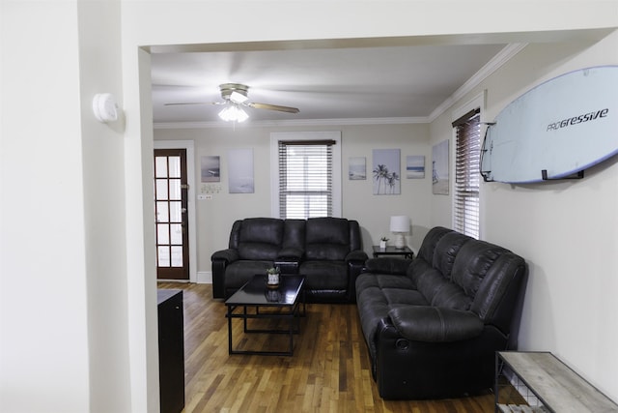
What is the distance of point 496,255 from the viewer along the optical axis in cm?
250

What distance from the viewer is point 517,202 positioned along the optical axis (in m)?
2.61

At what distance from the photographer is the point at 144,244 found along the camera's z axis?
5.27 ft

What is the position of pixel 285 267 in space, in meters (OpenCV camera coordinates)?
(-0.29, 0.74, 4.58)

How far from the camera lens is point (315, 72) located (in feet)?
10.3

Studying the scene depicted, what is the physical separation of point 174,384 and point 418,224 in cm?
394

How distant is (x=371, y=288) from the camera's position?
3.54m

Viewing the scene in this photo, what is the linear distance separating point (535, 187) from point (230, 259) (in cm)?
345

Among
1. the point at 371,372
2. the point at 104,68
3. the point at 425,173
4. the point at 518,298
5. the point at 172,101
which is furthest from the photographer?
the point at 425,173

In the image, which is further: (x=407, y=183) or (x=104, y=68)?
(x=407, y=183)

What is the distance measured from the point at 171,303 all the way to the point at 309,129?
12.1 ft

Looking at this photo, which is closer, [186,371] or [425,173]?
[186,371]

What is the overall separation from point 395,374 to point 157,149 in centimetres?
466

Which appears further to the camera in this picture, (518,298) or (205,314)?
(205,314)

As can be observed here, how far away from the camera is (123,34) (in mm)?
1579

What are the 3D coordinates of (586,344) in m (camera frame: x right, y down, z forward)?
(1.37, 0.68, 1.85)

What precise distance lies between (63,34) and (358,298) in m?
3.00

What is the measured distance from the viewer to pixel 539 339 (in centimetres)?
232

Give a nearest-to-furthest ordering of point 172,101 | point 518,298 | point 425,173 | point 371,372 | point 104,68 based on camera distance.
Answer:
point 104,68 < point 518,298 < point 371,372 < point 172,101 < point 425,173

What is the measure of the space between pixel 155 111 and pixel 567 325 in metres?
4.61

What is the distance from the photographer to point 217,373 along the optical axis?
2873mm

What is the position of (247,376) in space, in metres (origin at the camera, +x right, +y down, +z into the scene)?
(-0.46, 1.28, 2.83)

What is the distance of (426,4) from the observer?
4.96 ft
